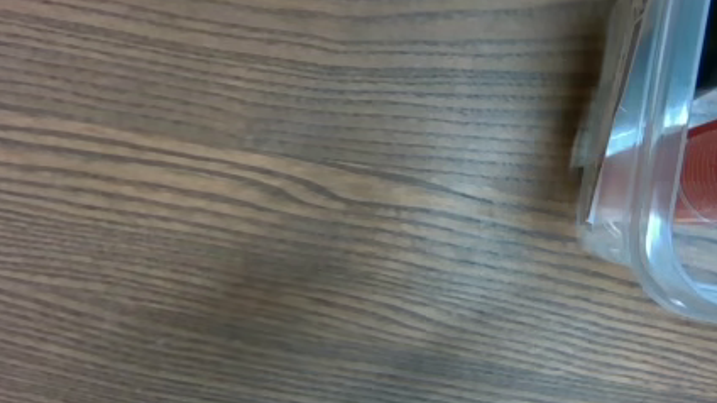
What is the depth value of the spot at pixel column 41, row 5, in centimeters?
About 25.0 centimeters
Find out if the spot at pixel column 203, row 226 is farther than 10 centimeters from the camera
Yes
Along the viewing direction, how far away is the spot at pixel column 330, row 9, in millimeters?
About 236 millimeters
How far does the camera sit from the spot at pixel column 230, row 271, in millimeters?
About 236 millimeters
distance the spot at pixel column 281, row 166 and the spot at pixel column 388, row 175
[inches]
About 1.7 inches
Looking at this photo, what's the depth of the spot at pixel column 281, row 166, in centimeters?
About 23.5 centimeters
